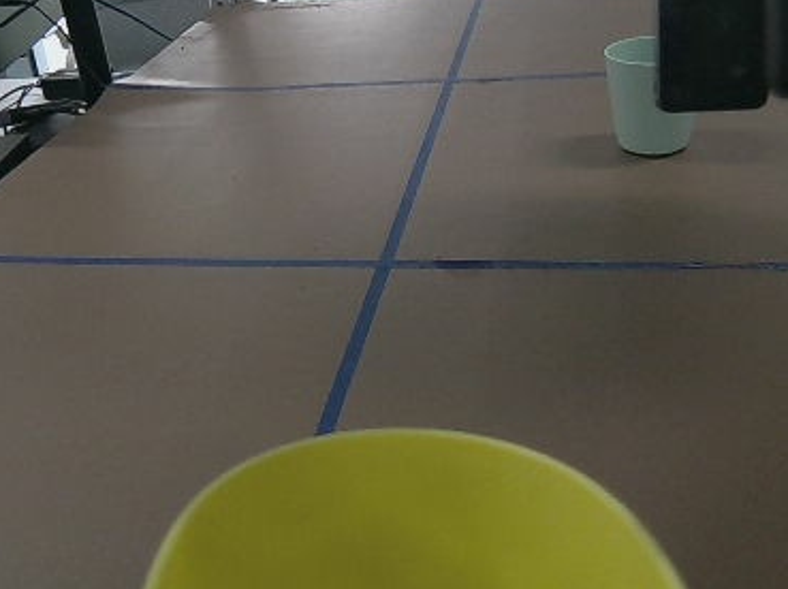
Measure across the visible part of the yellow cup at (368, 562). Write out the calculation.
Real size ≈ 7.3 cm
Edge pixels: (154, 562), (667, 562)
Size in pixels = 667 - 154 = 513 px
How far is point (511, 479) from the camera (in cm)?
15.7
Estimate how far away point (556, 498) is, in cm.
15.3
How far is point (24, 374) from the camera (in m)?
0.62
